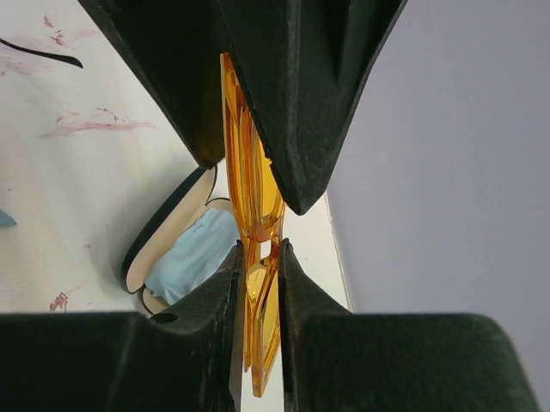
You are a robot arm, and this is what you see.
Query: pixel [328, 152] or pixel [171, 221] nearer to camera
Result: pixel [328, 152]
Query: Of the two, pixel [313, 251] and pixel [76, 162], which one is farther back?
Result: pixel [313, 251]
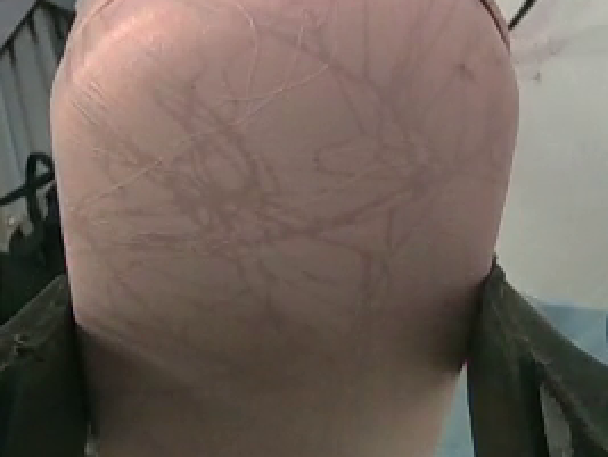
Query: pixel [467, 330] or pixel [272, 3] nearer to camera
Result: pixel [272, 3]
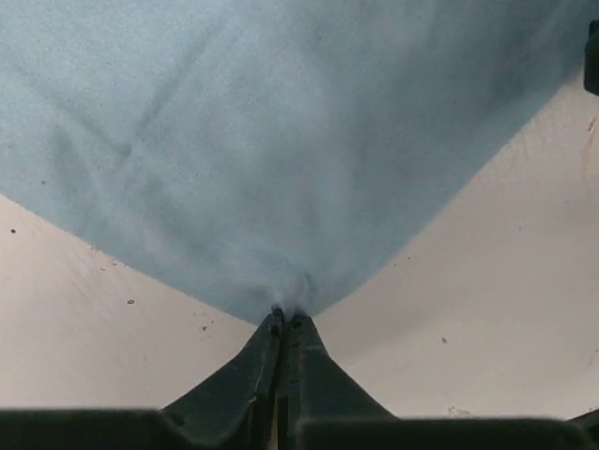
Query: pixel [466, 394] or pixel [120, 94] nearer to camera
Result: pixel [120, 94]
